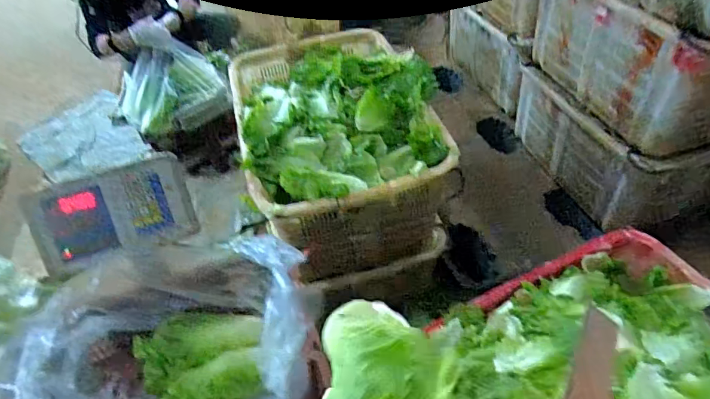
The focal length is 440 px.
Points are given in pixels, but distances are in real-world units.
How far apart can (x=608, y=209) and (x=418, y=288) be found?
0.618 meters

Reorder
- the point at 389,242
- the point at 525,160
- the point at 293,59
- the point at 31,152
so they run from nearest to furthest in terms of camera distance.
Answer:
the point at 389,242 → the point at 293,59 → the point at 525,160 → the point at 31,152

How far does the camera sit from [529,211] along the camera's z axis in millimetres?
1549

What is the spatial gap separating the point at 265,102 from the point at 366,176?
13.61 inches

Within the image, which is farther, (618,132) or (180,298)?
(618,132)

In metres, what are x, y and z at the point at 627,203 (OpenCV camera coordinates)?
(0.778, 0.013, 1.258)

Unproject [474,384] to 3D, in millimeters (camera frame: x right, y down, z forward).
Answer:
(210, 326, 777)

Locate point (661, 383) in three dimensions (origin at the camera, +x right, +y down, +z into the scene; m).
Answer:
(0.450, 0.271, 0.648)

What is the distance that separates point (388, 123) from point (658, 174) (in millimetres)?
747

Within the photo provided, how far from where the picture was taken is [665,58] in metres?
0.990

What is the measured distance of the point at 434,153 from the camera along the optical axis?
995 mm

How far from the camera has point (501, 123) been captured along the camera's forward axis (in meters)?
1.827

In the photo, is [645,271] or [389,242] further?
[389,242]

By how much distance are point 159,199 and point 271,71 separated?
718mm

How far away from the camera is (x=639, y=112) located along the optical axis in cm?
111.7

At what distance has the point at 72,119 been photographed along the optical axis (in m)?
2.280

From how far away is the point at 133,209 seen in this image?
28.98 inches

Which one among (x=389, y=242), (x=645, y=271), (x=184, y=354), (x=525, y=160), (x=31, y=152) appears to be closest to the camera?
(x=184, y=354)

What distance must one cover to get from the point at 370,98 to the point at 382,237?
366 mm

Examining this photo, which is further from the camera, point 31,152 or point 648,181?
point 31,152

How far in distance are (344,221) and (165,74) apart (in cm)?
116.7

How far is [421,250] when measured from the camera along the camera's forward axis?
1.201m

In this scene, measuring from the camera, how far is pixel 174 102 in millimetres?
1847
